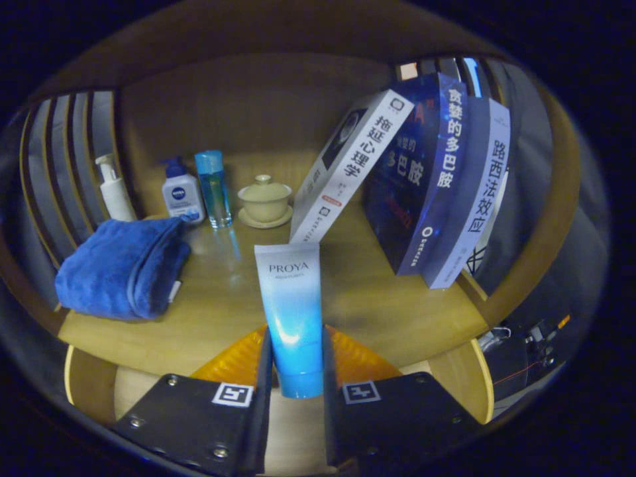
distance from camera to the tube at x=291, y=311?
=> around 0.116m
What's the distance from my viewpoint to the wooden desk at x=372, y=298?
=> around 0.215m
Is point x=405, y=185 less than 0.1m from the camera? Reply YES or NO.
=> NO
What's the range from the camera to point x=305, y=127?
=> around 0.325m
